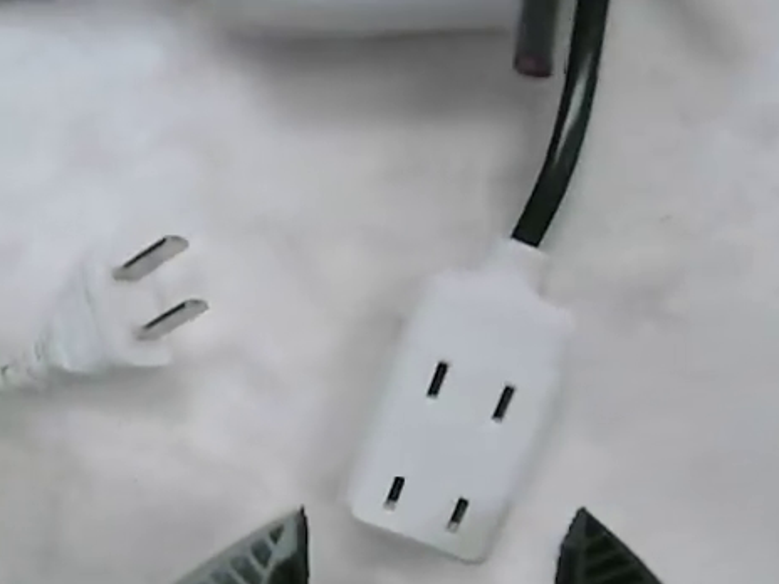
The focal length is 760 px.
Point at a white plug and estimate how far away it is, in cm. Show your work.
Position in the image: (469, 396)
Edge pixels: (414, 539), (525, 245)
Size in pixels = √((525 - 414)² + (539 - 245)²) = 314 px
Physical size ≈ 5.7 cm
Depth = focal length · physical size / size in pixels = 760 · 5.7 / 314 = 13.8 cm
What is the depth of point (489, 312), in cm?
13.2
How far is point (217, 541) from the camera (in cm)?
16.1
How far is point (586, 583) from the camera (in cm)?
11.0
